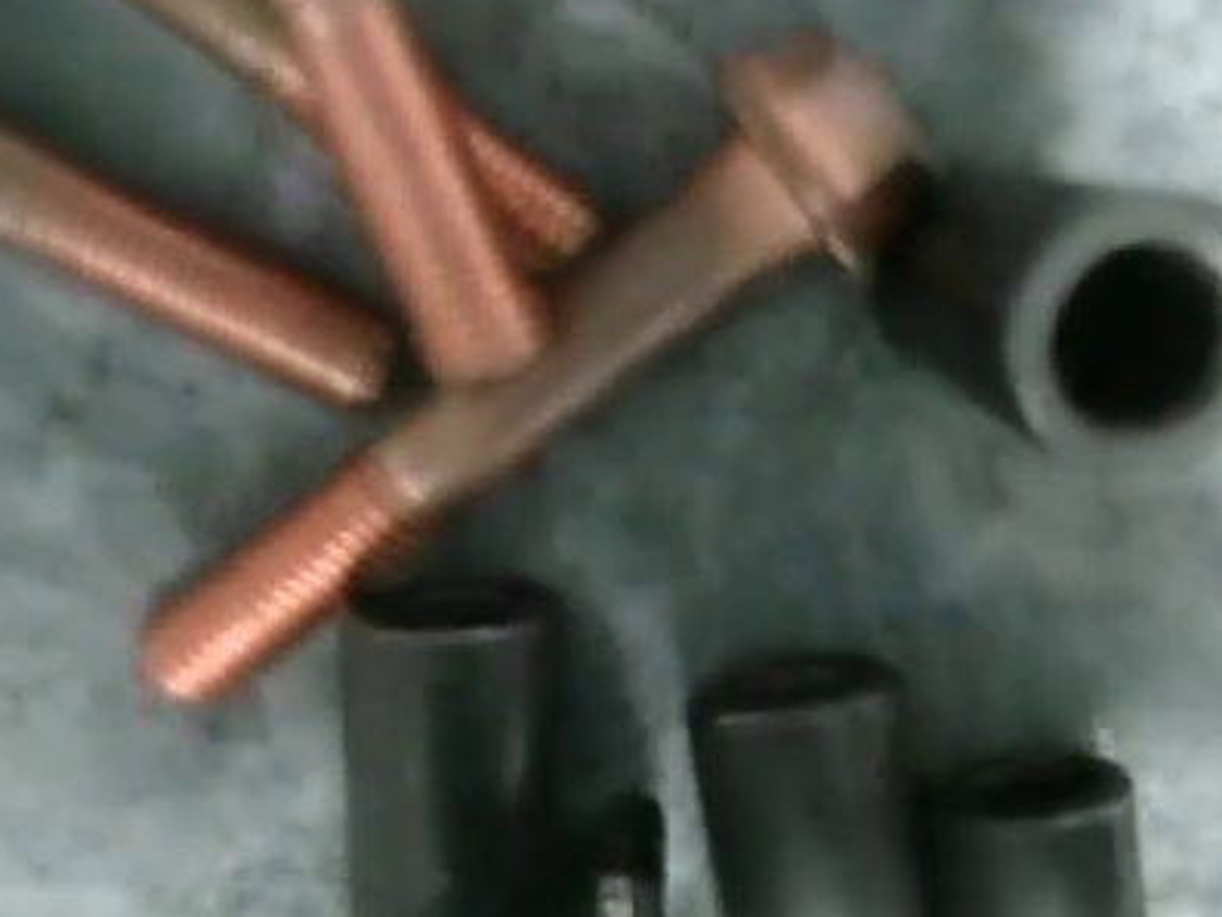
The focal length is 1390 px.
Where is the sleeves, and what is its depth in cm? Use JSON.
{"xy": [813, 872], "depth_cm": 11.1}
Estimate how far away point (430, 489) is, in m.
0.111
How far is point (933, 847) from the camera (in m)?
0.116
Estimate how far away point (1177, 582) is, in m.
0.119
